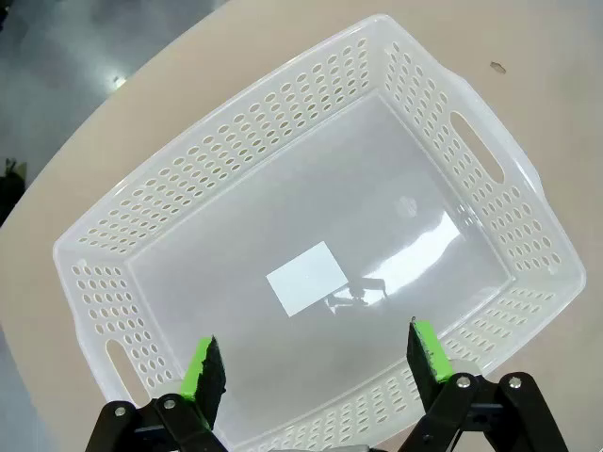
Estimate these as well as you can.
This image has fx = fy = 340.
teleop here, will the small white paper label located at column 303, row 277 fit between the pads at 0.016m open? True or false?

False

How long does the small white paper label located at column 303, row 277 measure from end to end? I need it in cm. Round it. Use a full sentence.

The estimated length of the small white paper label located at column 303, row 277 is 5cm.

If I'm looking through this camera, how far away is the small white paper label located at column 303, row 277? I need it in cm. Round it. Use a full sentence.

The small white paper label located at column 303, row 277 sits 24cm from the camera.

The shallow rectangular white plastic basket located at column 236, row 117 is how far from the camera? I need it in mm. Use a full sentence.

The camera is separated from the shallow rectangular white plastic basket located at column 236, row 117 by 205mm.

